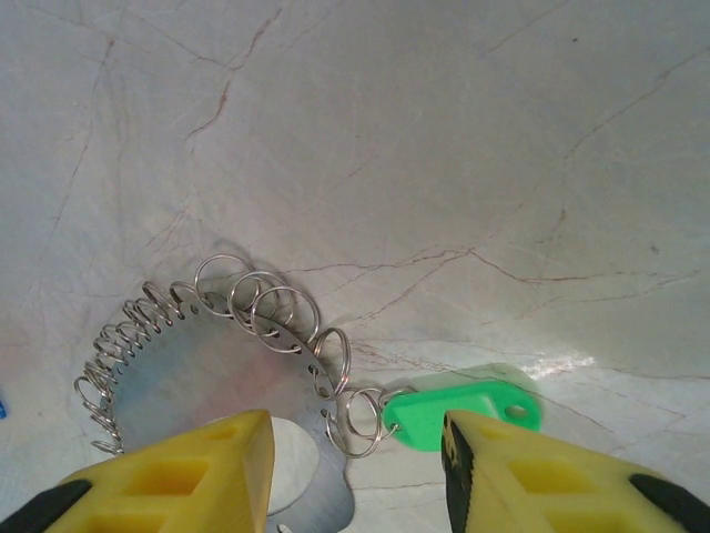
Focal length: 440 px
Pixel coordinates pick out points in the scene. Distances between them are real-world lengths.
The distance of point (560,28) from point (468,287) is about 0.062 m.
The distance between the camera and point (251,393) comes out to 0.176 m.
Point (280,469) and point (468,287) differ in depth, and the closer of them is point (468,287).
Point (560,28) sits 0.089 m from the camera.
Of point (100,432) and point (281,44), the one farther from the camera is point (100,432).
